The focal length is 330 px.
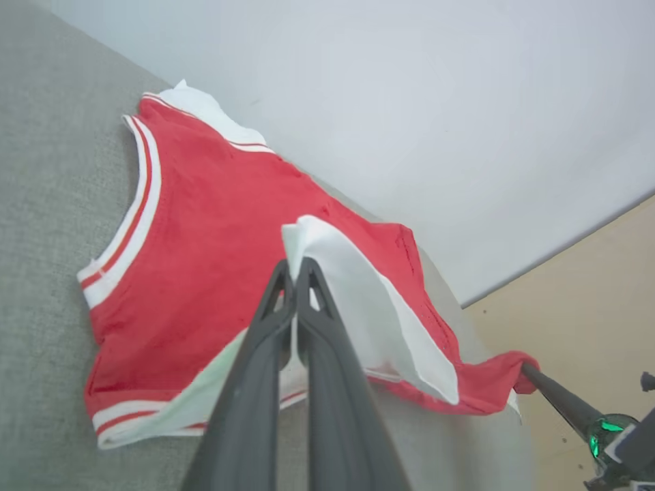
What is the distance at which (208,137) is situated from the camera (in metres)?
0.293

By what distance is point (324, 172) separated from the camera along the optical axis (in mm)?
746

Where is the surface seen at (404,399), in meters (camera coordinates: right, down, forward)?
(0.079, 0.160, 0.346)

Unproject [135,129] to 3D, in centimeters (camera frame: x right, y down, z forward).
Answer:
(-14.0, -8.6, 23.4)

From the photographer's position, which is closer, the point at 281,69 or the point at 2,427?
the point at 2,427

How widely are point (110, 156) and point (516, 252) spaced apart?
1.309m

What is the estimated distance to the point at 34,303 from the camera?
0.137 m

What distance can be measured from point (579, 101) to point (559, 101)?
0.060 meters

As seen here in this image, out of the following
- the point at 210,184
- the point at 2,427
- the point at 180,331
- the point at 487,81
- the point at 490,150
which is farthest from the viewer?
the point at 490,150

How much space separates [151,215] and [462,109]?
0.711 m

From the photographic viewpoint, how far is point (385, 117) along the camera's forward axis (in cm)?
69.6

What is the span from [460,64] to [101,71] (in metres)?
0.616

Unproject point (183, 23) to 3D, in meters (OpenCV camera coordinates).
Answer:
(-0.208, -0.324, 0.472)

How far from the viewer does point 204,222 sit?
9.63 inches

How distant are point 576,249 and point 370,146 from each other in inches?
40.00

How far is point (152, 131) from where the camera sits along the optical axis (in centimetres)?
24.8

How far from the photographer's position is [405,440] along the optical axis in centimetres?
31.6

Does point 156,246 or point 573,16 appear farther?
point 573,16

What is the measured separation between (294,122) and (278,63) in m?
0.110

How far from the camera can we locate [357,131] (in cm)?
69.9

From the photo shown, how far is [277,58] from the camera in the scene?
1.811 feet

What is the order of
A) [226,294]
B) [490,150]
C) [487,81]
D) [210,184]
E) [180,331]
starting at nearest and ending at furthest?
[180,331] < [226,294] < [210,184] < [487,81] < [490,150]
